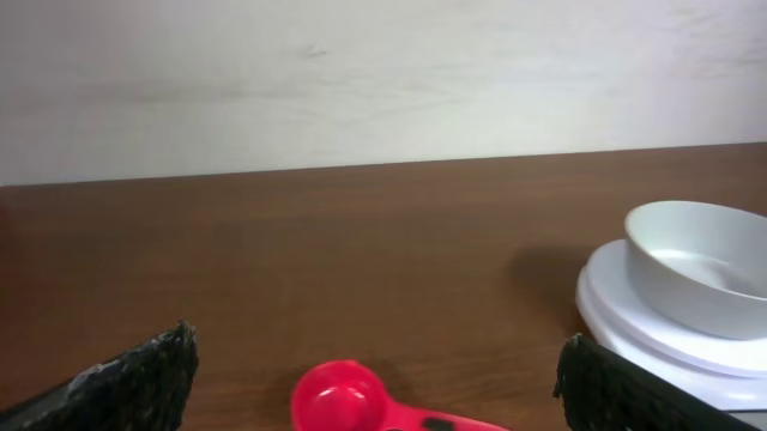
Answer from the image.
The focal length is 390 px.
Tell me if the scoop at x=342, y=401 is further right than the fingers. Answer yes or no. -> No
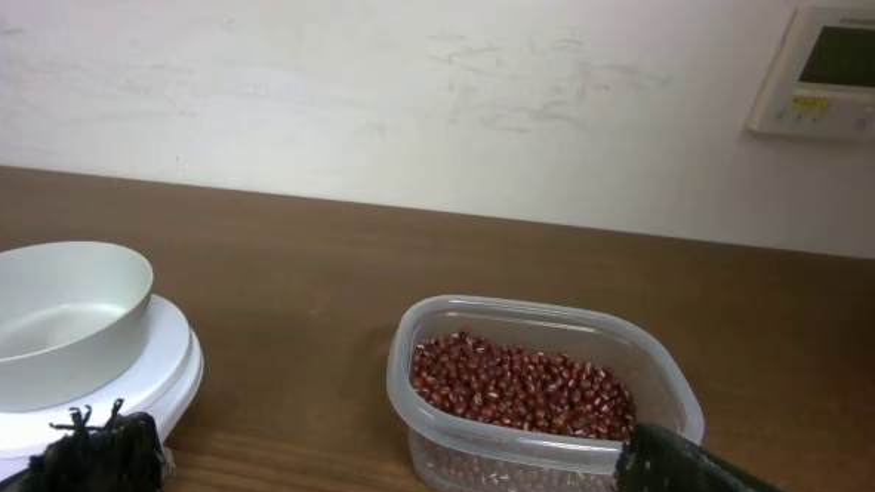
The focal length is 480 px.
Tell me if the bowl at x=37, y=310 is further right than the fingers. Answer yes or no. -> No
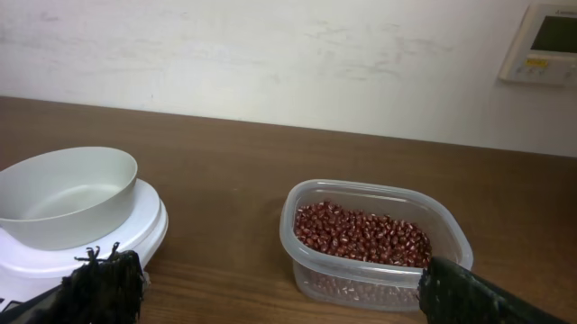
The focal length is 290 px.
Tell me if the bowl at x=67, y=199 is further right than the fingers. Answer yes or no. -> No
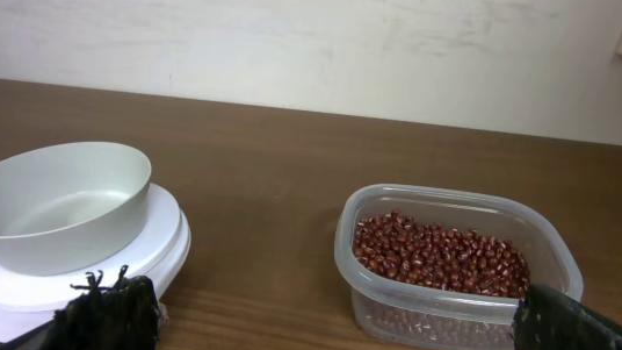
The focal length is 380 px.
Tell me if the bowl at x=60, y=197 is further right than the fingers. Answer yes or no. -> No
